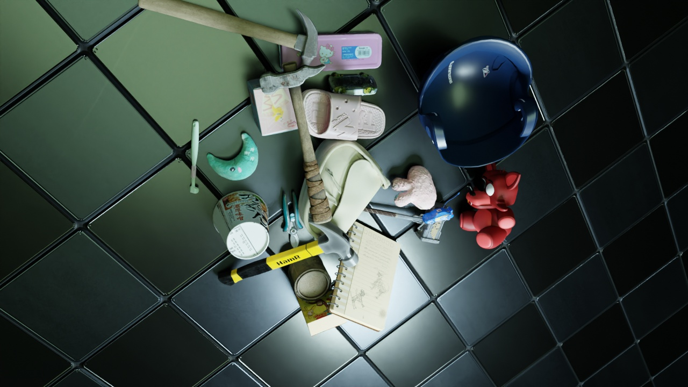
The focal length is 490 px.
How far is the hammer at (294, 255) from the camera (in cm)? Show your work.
Edges: (218, 274), (356, 254)
Actual size parallel to the image plane ≈ 31.0 cm
Size in the image = √((356 - 218)² + (274 - 254)²) = 139 px
Depth = focal length × actual size / size in the image = 490 × 31.0 / 139 = 109.3 cm
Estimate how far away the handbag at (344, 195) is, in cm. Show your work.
Edges: (369, 153), (303, 224)
Actual size parallel to the image plane ≈ 21.2 cm
Size in the image = √((369 - 303)² + (224 - 153)²) = 97 px
Depth = focal length × actual size / size in the image = 490 × 21.2 / 97 = 107.1 cm
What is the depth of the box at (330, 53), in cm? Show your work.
Edges: (280, 53), (382, 50)
Actual size parallel to the image plane ≈ 20.8 cm
Size in the image = √((382 - 280)² + (53 - 50)²) = 102 px
Depth = focal length × actual size / size in the image = 490 × 20.8 / 102 = 99.9 cm
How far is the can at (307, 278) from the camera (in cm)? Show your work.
Edges: (302, 259), (316, 300)
Actual size parallel to the image plane ≈ 10.2 cm
Size in the image = √((316 - 302)² + (300 - 259)²) = 43 px
Depth = focal length × actual size / size in the image = 490 × 10.2 / 43 = 116.2 cm
